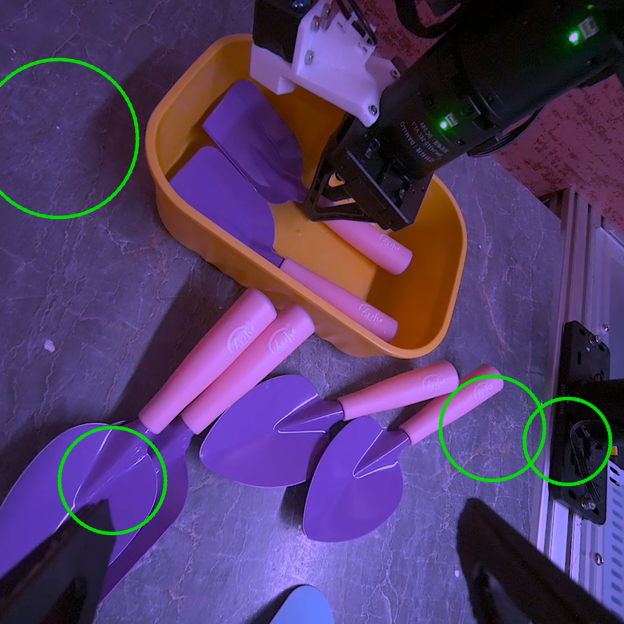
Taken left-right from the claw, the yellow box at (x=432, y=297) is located 124 mm to the right.
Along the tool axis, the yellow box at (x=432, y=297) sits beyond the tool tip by 206 mm.
